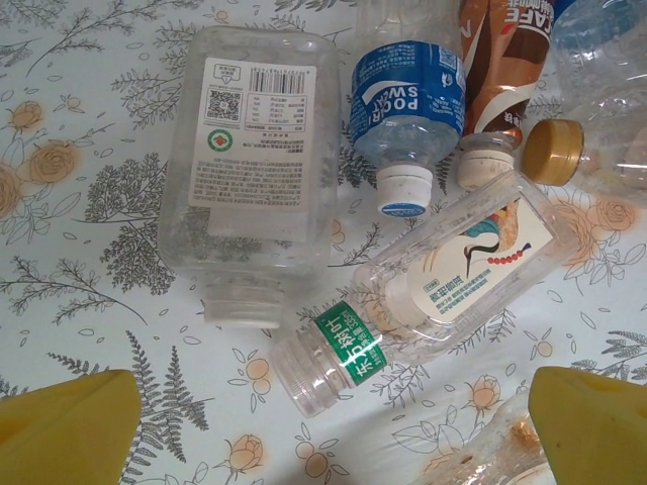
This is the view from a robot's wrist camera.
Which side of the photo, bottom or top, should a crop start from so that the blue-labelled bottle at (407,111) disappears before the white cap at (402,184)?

top

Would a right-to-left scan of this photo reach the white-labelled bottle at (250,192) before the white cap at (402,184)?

no

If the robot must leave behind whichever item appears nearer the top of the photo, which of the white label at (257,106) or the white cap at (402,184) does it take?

the white cap

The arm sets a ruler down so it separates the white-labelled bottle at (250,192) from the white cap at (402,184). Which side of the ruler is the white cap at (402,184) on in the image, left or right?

right

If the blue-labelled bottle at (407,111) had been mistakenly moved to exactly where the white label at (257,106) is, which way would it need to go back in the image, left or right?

right

